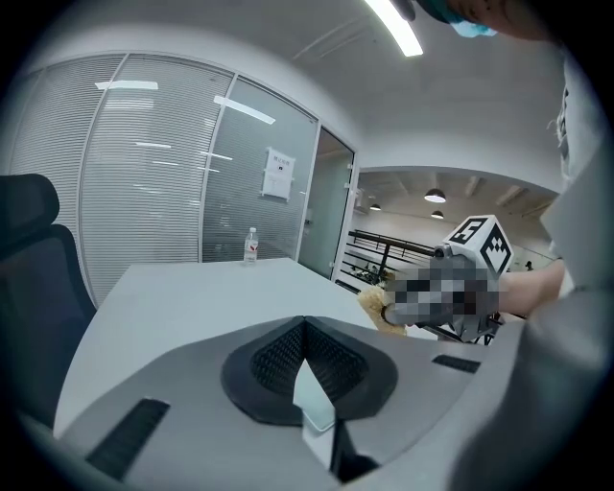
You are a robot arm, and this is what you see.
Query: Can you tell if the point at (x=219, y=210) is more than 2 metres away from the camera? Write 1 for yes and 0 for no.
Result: 0
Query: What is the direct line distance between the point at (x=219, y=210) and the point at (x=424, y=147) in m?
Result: 2.39
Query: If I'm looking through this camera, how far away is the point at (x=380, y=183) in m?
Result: 2.99
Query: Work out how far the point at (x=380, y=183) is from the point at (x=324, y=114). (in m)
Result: 2.24
